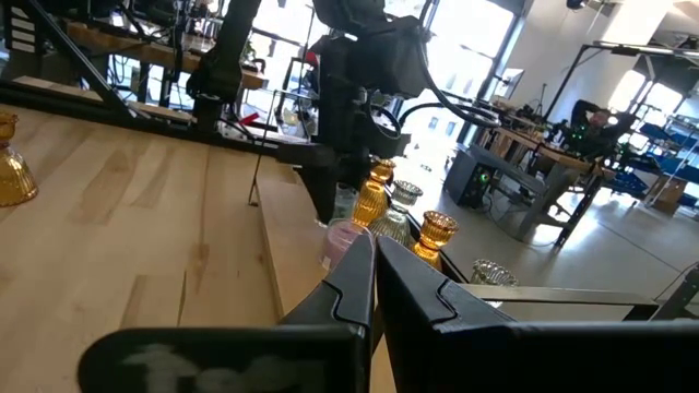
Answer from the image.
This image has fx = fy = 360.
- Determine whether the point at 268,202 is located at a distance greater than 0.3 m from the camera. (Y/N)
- Y
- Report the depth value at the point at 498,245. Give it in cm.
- 287.3 cm
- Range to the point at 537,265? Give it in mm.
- 2711 mm
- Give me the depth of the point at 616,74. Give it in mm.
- 4026 mm
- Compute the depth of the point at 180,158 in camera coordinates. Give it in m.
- 0.626 m
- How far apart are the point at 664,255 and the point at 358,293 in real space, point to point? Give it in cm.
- 494.4 cm
